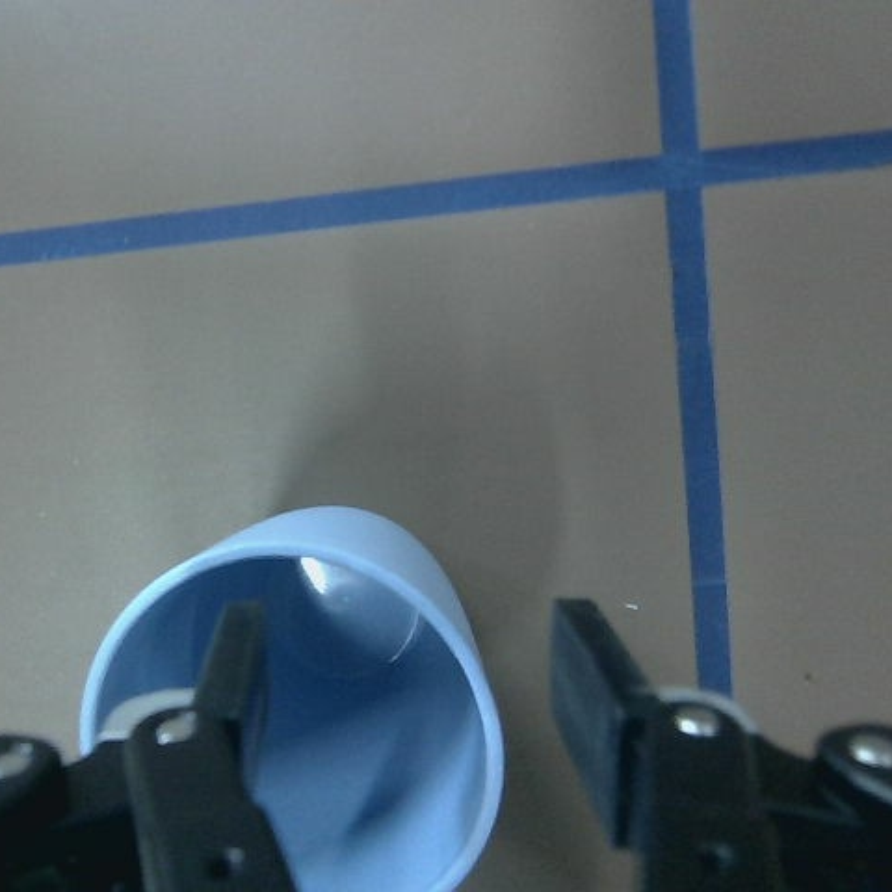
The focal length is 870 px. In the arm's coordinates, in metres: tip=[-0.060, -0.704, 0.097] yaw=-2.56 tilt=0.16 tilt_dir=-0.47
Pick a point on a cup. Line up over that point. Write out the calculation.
Cup: at (350, 560)
Spot straight below the gripper: (421, 560)
Offset right in the picture: about -0.012 m
Offset up in the picture: about 0.014 m
Picture right, in the arm's axes = (cos(yaw), sin(yaw)) = (cos(-2.56), sin(-2.56)) = (-0.836, -0.549)
Picture up, in the arm's axes = (-sin(yaw), cos(yaw)) = (0.549, -0.836)
Move = offset right * picture right + offset up * picture up = -0.012 * (-0.836, -0.549) + 0.014 * (0.549, -0.836) = (0.018, -0.005) m
Goal = tip + move = (-0.060, -0.704) + (0.018, -0.005) = (-0.042, -0.709) m
Length of the move = sqrt(0.018^2 + (-0.005)^2) = 0.019 m
Lined up before moving (within 0.02 m)? 0.019 < 0.02, so yes
